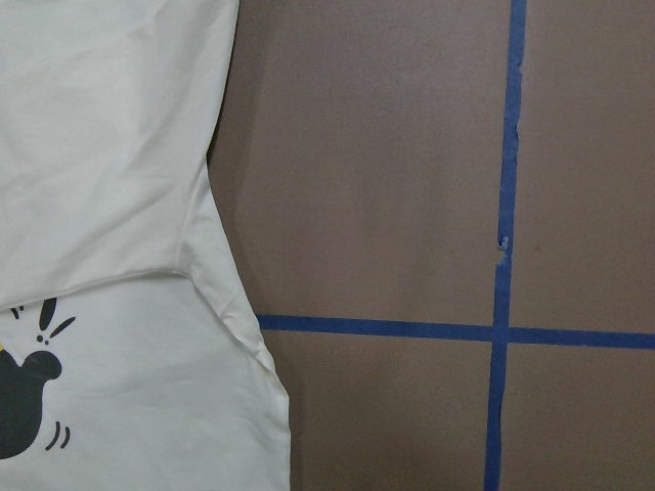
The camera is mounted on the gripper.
Q: What's the depth of the surface at (543, 142) in this frame?
A. 20.7 cm
B. 45.7 cm
C. 30.7 cm
A: C
Q: What is the true 3D distance from the surface at (131, 46) to the cloth near (103, 153)?
A. 7.5 cm
B. 13.9 cm
A: A
Q: How far apart are the surface at (268, 21) and the surface at (195, 313) in real space, point to point?
A. 6.2 cm
B. 36.0 cm
C. 20.0 cm
D. 11.1 cm
A: C
Q: Less than 60 cm from the camera: is that where the cloth near (103, 153) is?
A. No
B. Yes
A: B
